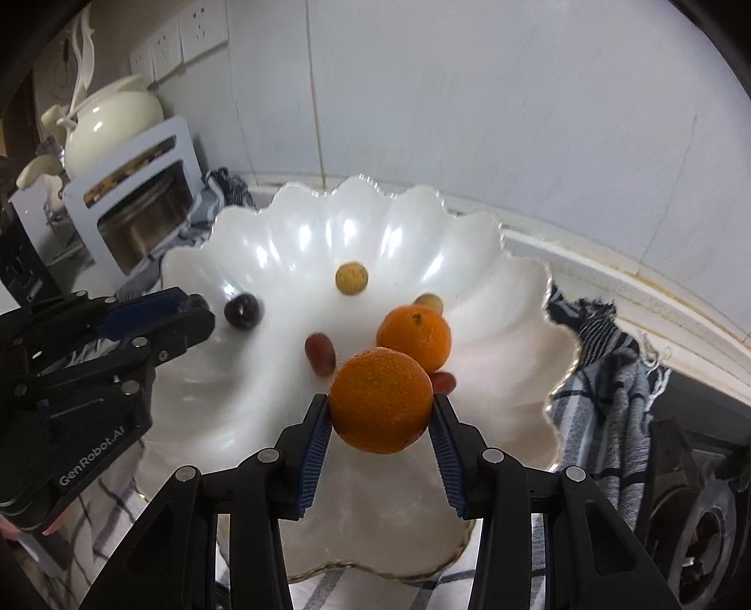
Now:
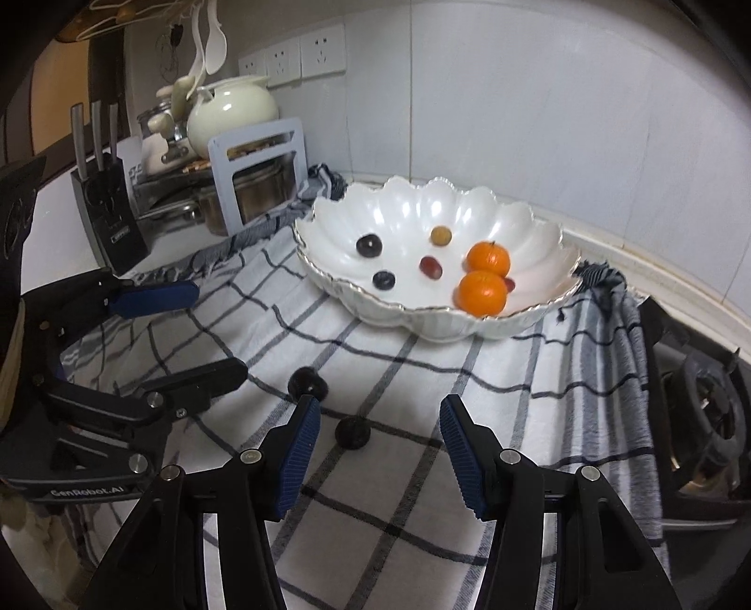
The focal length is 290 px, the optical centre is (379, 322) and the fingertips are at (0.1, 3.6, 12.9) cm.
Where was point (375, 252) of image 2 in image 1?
[253, 319]
